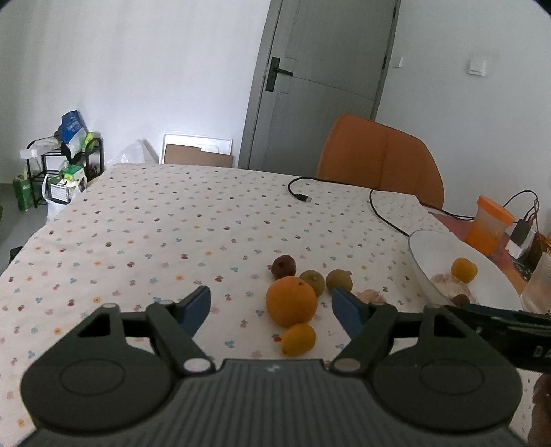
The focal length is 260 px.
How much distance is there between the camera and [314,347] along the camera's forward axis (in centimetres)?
18.9

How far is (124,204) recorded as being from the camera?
31.2cm

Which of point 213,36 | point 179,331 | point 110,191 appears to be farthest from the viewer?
point 213,36

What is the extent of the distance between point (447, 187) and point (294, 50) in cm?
119.6

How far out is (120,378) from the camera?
0.047 m

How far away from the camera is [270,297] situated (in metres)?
0.199

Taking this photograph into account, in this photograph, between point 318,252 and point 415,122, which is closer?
point 318,252

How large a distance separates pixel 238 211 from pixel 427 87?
4.541 ft

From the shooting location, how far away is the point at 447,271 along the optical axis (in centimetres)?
31.0

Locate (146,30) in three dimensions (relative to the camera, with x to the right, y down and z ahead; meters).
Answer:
(-0.803, -1.251, 1.084)

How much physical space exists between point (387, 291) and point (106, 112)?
185.2 centimetres

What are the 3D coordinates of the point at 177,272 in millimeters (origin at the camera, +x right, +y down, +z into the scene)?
(-92, 40, 230)

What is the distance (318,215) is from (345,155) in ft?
1.205

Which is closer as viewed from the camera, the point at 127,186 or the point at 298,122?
the point at 127,186

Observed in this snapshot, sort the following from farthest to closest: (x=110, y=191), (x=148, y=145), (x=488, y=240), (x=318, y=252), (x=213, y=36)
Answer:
(x=148, y=145), (x=213, y=36), (x=488, y=240), (x=110, y=191), (x=318, y=252)

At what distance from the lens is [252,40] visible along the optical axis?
1.259 metres

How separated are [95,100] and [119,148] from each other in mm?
406

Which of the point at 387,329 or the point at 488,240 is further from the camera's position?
the point at 488,240

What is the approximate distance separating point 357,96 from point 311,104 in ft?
1.128

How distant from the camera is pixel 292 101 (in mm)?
1499

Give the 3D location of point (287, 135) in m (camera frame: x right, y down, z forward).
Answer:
(0.081, -0.628, 1.613)

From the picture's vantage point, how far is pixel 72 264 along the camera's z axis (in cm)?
19.7

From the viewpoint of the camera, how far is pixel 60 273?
182 mm
